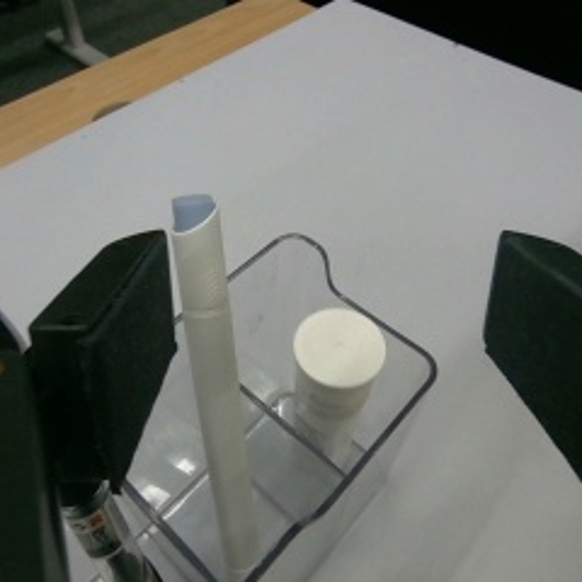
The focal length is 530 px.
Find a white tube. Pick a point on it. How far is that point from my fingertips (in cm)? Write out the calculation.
Where the fingertips would meet: pixel (340, 301), depth ≈ 11.2 cm
White tube: pixel (197, 224), depth ≈ 12.8 cm
Forward = object depth - fingertip depth = 12.8 - 11.2 = 1.6 cm
Right of the fingertips ≈ -3.3 cm
Down from the fingertips ≈ -1.8 cm
Distance = √(forward² + right² + down²) = √(1.6² + (-3.3)² + (-1.8)²) = 4.1 cm
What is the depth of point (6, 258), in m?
0.293
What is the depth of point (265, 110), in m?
0.386
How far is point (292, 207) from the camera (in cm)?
32.2
